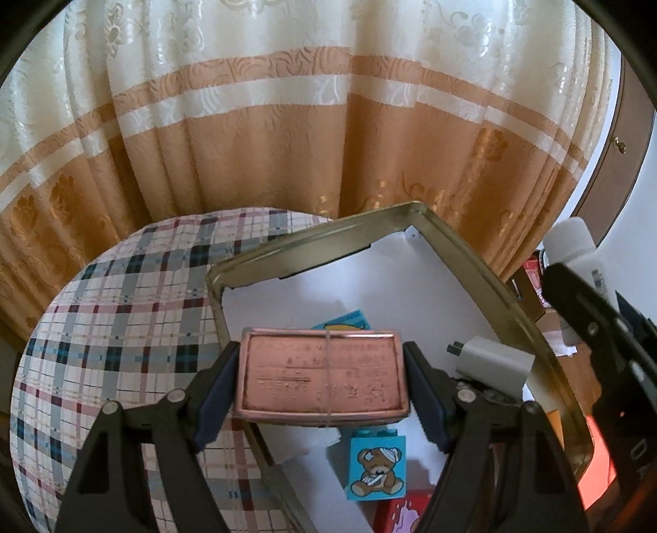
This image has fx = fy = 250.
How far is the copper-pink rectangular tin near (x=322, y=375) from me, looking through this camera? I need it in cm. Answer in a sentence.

In this image, the depth of the copper-pink rectangular tin near (x=322, y=375) is roughly 9.9 cm.

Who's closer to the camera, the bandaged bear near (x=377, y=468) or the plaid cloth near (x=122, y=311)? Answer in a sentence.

For the bandaged bear near (x=377, y=468) versus the plaid cloth near (x=122, y=311), closer to the camera is the bandaged bear.

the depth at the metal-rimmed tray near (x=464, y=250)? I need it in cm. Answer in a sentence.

The camera is separated from the metal-rimmed tray near (x=464, y=250) by 18.5 cm.

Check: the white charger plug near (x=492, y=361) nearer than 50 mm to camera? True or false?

false

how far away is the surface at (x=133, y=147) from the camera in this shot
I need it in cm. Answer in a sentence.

The camera is separated from the surface at (x=133, y=147) by 22.4 cm.

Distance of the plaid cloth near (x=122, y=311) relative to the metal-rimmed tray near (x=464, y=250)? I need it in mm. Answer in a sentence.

The metal-rimmed tray near (x=464, y=250) and the plaid cloth near (x=122, y=311) sit about 321 mm from each other.

